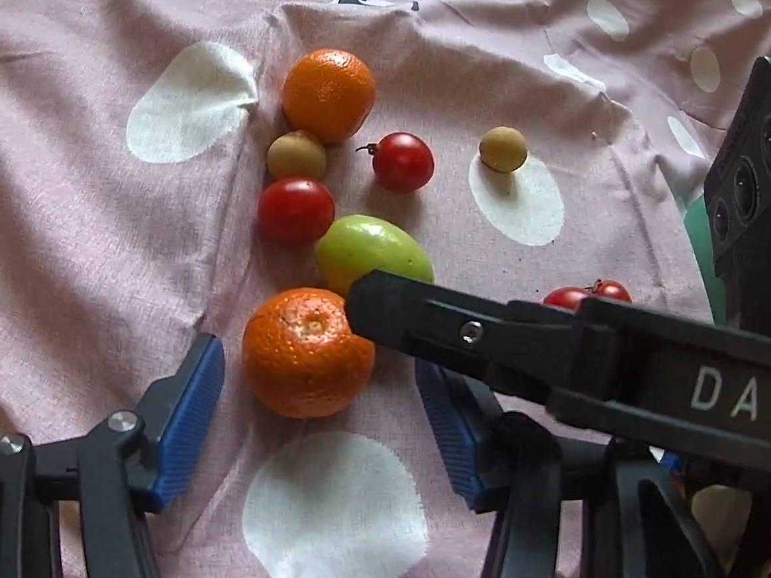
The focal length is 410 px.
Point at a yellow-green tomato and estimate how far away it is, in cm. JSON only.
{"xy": [359, 245], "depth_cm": 14.1}
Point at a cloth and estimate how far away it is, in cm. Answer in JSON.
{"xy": [24, 236], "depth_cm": 12.5}
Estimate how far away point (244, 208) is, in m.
0.156
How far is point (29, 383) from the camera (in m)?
0.107
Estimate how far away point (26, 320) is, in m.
0.123
